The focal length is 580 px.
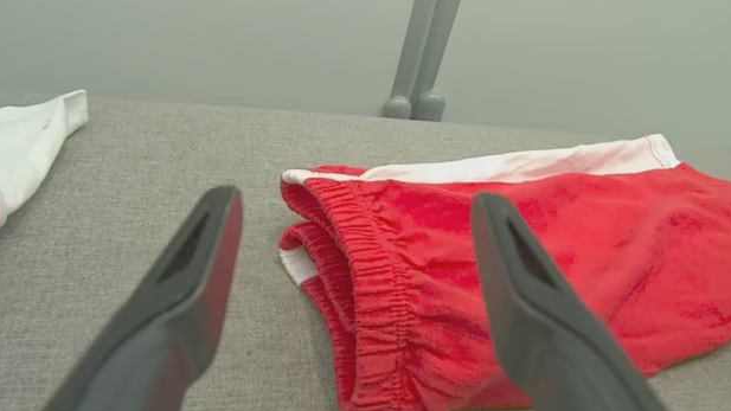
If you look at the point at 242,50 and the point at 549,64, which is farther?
the point at 549,64

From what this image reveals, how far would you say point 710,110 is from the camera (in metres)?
0.910

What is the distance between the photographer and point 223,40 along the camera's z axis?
61.9 centimetres

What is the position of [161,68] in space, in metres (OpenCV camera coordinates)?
(-0.223, -0.151, 0.617)

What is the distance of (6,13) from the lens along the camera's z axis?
535 millimetres

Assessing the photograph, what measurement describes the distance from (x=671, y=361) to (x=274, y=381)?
175 mm

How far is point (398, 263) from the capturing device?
215mm

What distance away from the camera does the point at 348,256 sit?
0.213m

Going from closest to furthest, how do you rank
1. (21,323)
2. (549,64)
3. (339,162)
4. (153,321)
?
(153,321) < (21,323) < (339,162) < (549,64)

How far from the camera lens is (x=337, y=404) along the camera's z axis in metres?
0.211

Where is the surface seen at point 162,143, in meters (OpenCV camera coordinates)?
(-0.116, -0.035, 0.324)

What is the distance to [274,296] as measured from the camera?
0.244 metres

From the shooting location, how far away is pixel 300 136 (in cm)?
36.7

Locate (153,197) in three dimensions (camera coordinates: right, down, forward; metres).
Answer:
(-0.104, -0.004, 0.278)

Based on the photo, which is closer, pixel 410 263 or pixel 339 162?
pixel 410 263

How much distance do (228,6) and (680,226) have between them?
48.0 centimetres

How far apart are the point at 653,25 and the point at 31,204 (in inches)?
31.05

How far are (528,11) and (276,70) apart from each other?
322 millimetres

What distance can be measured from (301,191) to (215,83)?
0.444 meters

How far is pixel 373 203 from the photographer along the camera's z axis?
0.248 m

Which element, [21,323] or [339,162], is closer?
[21,323]

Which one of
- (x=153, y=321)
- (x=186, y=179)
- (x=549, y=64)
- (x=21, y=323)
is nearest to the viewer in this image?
(x=153, y=321)

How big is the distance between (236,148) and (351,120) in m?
0.100
